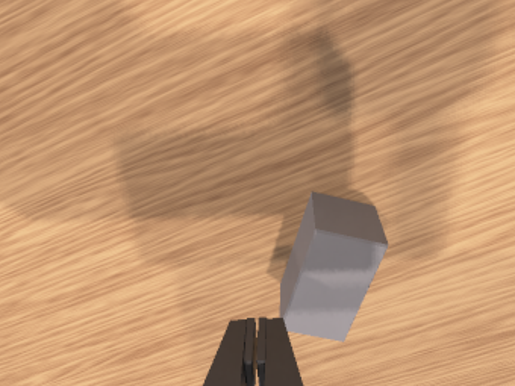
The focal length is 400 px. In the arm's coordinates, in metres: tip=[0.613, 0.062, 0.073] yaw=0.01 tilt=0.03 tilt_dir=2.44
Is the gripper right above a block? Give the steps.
Block: at (330, 267)
Where the gripper would land: (267, 221)
Offset right in the image ≈ 0.023 m
Offset up in the image ≈ -0.002 m
Image right, in the arm's axes = (cos(yaw), sin(yaw)) = (cos(0.01), sin(0.01)) = (1.000, 0.010)
Image up, in the arm's axes = (-sin(yaw), cos(yaw)) = (-0.010, 1.000)
Move = offset right × image right + offset up × image up = 0.023 × (1.000, 0.010) + (-0.002) × (-0.010, 1.000) = (0.023, -0.002) m
Target = tip + move = (0.613, 0.062) + (0.023, -0.002) = (0.636, 0.060) m
Length of the move = √(0.023² + (-0.002)²) = 0.023 m
Lined up (within 0.02 m)? 0.023 ≥ 0.02, so no
